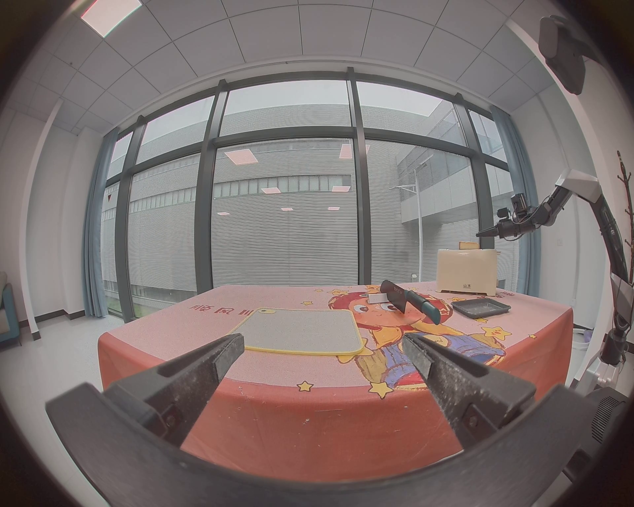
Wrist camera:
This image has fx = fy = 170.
**What is the Euclidean distance between the knife seen at <411, 299> and the cream toaster seen at <466, 270> in meters?**
0.34

**Which is closer to where the photo was taken from, the cream toaster seen at <466, 270> or the knife seen at <411, 299>?**
knife

**How far does the yellow-edged cutting board seen at <300, 331> lie from the point of view of this shot in meters?**
0.33

**Say whether point <181, 135> is located less than 3.6 meters from the camera that shot this. Answer yes or no.**
Yes.

**Please report the distance between the lens and point <223, 117>. [meters]**
1.49

**distance from camera to point <298, 279> in meters?**
1.54

